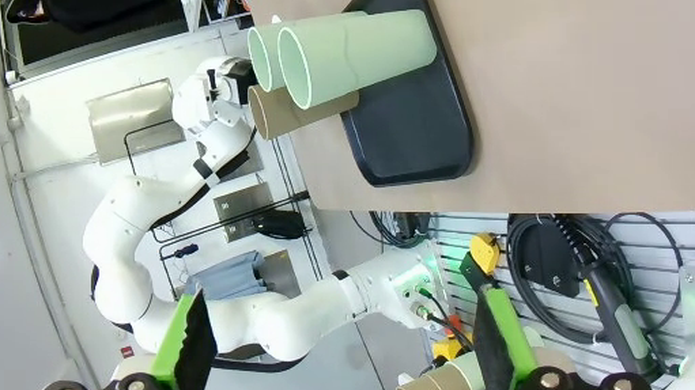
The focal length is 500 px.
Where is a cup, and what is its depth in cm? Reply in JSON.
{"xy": [328, 57], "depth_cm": 46.9}
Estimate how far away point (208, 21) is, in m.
3.72
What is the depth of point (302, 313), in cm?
95.7
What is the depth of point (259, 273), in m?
4.12
